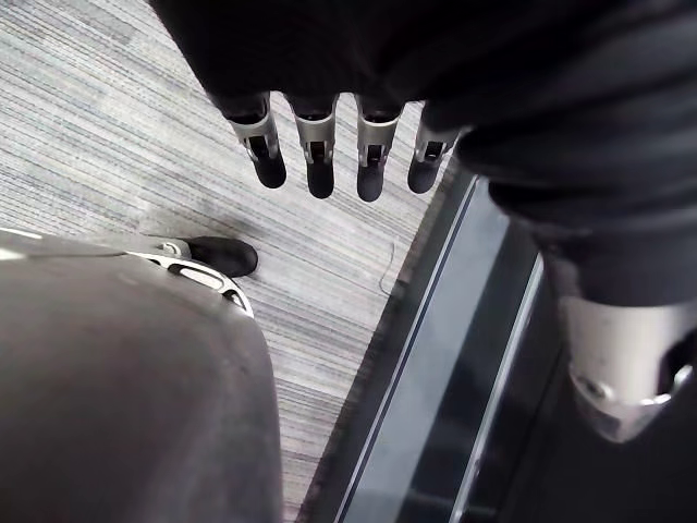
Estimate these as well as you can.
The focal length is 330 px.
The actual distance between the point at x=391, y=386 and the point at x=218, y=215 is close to 15.9 in.
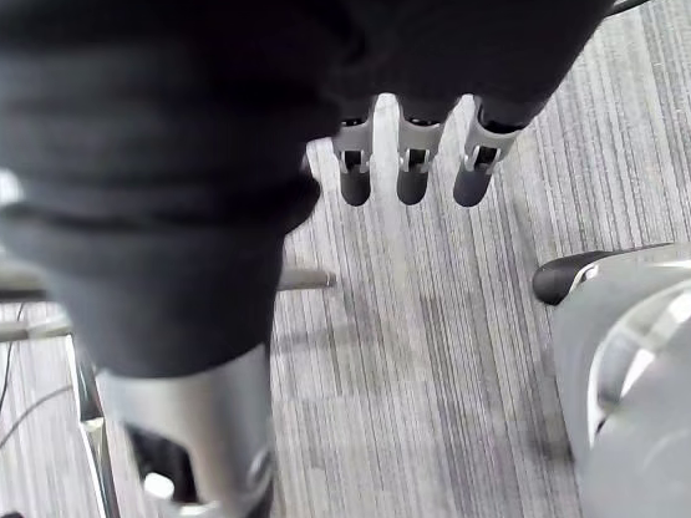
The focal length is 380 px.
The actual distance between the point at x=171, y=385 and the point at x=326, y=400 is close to 23.6 in.
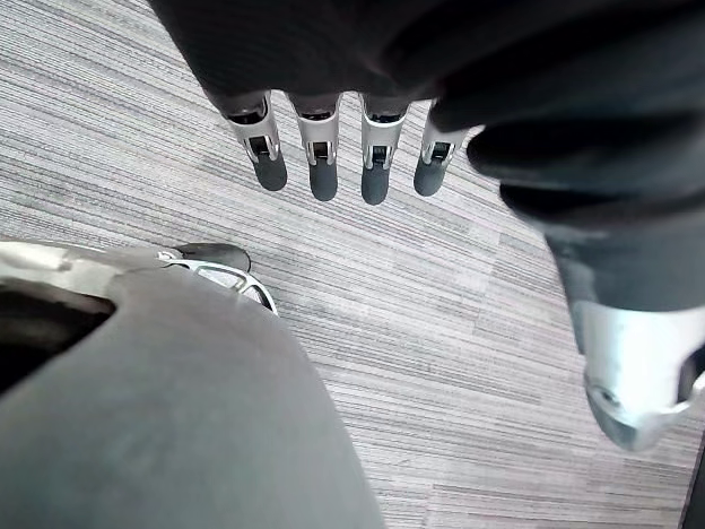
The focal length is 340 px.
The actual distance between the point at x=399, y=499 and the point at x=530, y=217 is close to 31.0 in.
